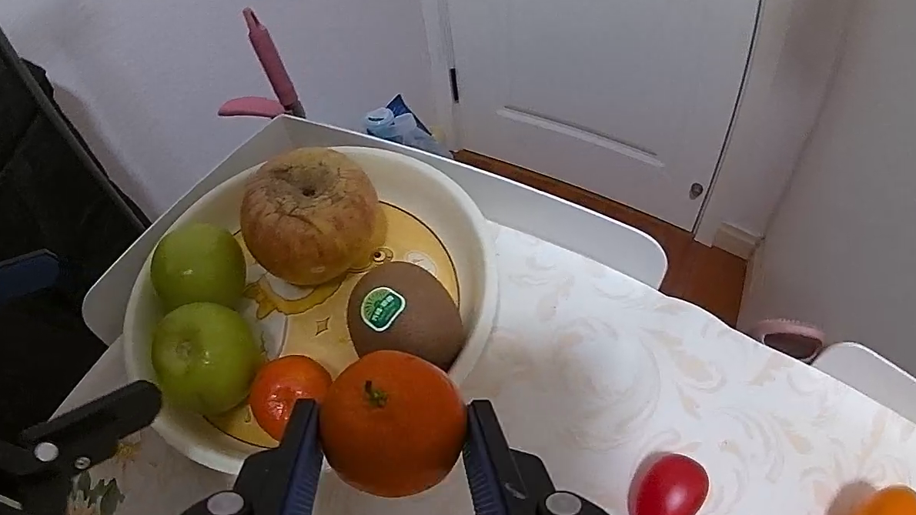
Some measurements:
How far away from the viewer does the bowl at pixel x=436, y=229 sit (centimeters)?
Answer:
About 26.3 cm.
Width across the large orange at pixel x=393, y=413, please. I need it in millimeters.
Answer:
34 mm, roughly.
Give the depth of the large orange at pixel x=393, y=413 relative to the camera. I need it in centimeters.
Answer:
Approximately 10.1 cm.
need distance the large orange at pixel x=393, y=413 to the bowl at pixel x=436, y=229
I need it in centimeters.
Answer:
The distance is about 17.5 cm.
